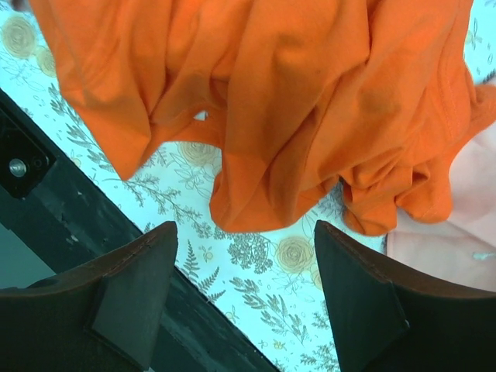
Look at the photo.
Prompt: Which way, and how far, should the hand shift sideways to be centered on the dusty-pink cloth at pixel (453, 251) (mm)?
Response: Right: 176 mm

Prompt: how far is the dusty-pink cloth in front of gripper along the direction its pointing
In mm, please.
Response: 44 mm

